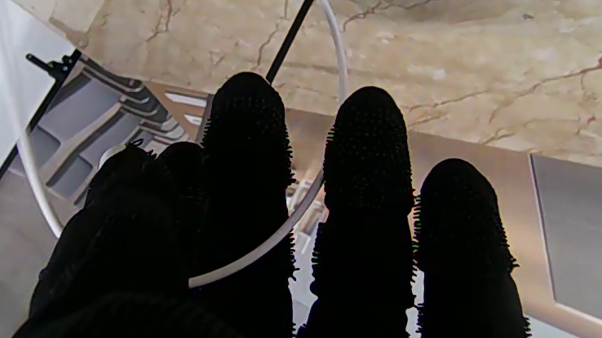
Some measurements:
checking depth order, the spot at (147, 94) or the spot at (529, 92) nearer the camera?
The spot at (529, 92).
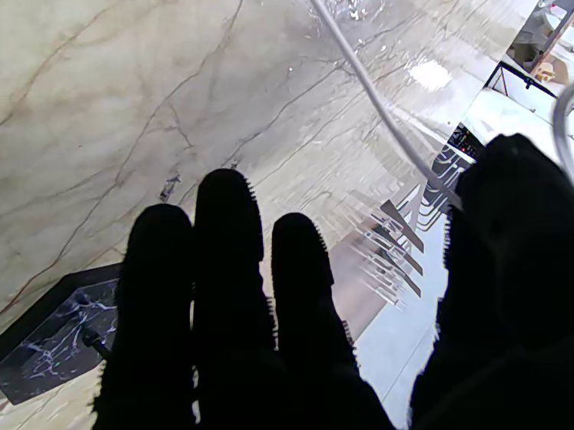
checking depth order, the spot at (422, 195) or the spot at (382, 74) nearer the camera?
The spot at (382, 74).
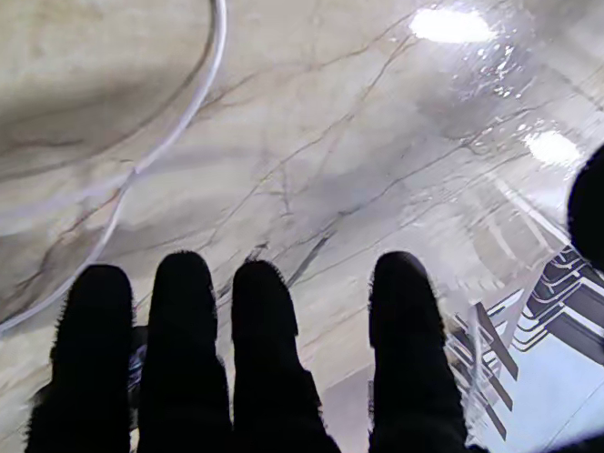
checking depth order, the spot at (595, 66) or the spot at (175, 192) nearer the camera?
The spot at (175, 192).
